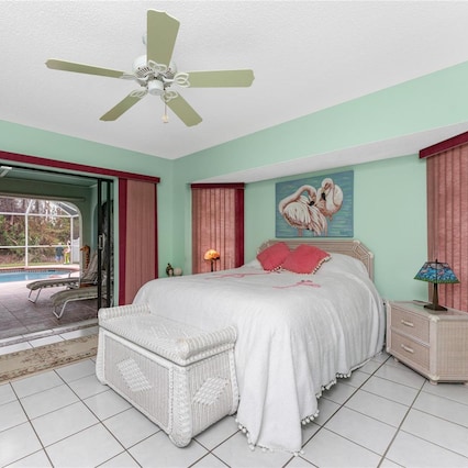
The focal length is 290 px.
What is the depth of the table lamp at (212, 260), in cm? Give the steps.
Edge pixels: (212, 248), (212, 272)
Actual size: about 39.4 cm
Size in pixels = 272 - 248 = 24 px
Distance from the camera = focal length * actual size / size in pixels = 290 * 39.4 / 24 = 476.1 cm
